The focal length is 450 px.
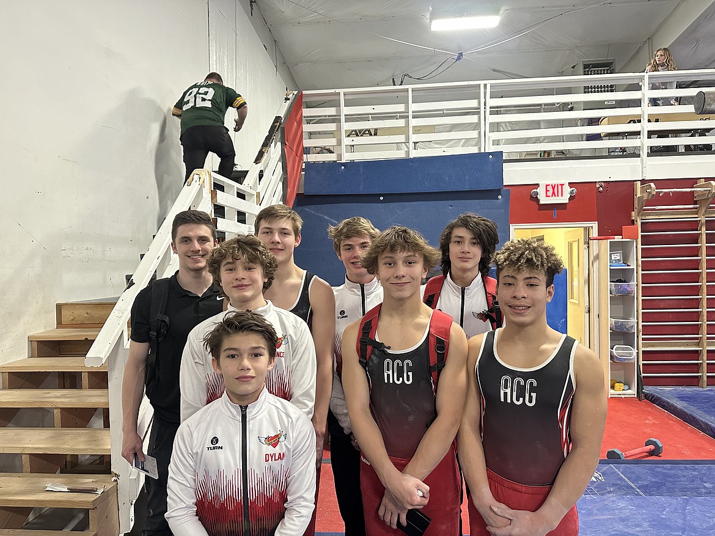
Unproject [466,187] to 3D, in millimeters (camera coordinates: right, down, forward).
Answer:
(1329, -975, 5480)

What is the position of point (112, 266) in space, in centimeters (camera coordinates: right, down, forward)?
(-237, -1, 434)

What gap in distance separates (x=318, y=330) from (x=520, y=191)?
523 centimetres

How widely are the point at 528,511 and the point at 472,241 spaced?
113 centimetres

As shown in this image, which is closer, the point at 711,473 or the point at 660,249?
the point at 711,473

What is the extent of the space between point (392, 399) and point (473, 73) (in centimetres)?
1151

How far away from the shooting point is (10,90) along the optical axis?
3.14 m

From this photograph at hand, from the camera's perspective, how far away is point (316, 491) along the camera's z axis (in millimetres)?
1808

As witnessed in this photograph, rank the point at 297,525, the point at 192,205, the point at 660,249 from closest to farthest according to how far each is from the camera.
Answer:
1. the point at 297,525
2. the point at 192,205
3. the point at 660,249

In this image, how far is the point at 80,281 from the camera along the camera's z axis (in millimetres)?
3859

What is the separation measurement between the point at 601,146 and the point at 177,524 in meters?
6.60

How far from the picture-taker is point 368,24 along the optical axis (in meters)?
9.24

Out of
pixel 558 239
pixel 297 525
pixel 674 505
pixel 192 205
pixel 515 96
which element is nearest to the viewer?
pixel 297 525

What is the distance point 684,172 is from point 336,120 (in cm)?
896

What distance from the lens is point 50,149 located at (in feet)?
11.6

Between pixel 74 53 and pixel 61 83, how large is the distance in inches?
13.5

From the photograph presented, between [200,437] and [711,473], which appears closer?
[200,437]

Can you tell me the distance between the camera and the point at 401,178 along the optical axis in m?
5.55

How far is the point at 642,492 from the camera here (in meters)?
3.18

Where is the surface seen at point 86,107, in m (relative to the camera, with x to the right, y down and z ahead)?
(-2.39, -1.41, 3.97)

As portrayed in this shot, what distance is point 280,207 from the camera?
2.15m

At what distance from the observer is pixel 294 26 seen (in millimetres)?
9312

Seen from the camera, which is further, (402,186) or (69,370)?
(402,186)
